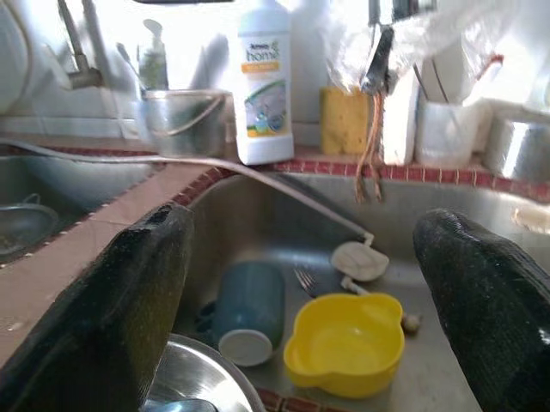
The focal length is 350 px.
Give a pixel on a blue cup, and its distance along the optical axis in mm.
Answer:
(249,309), 369 mm

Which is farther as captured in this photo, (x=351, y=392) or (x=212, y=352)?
(x=351, y=392)

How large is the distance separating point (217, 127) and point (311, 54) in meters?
0.169

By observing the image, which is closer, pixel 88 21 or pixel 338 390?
pixel 338 390

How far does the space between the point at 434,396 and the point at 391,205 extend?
0.224 meters

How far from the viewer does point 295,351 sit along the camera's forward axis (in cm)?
33.6

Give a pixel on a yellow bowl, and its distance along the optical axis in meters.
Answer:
(344, 343), 0.364 meters

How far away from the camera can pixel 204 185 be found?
449 mm

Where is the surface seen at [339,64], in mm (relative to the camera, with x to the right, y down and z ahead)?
(76, -163, 416)

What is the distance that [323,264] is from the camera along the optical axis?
506 millimetres

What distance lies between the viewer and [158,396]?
0.564ft

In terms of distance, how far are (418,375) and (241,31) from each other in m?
0.433

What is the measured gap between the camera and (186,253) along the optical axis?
0.095 meters

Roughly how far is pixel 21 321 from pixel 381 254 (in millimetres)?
400

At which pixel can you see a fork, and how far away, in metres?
(305,278), 0.493 metres

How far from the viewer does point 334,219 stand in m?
0.479

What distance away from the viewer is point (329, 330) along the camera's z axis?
1.227 ft

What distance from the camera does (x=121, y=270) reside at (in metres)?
0.063

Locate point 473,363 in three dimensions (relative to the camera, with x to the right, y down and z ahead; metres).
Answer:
(0.041, 0.034, 0.071)

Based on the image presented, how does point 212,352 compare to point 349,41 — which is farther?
point 349,41
